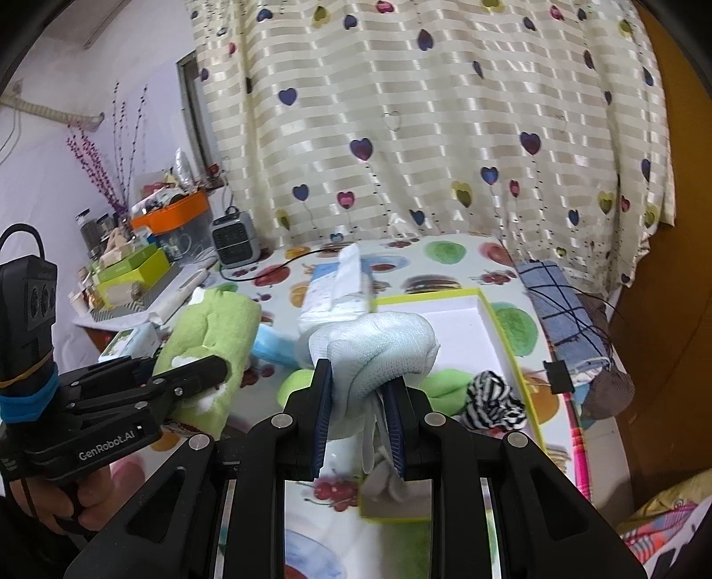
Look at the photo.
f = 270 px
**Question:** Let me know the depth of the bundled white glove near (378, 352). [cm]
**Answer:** 10.9

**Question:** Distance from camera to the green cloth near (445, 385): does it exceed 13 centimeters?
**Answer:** Yes.

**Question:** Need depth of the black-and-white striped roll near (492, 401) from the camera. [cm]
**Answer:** 20.0

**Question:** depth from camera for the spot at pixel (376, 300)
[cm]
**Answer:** 37.6

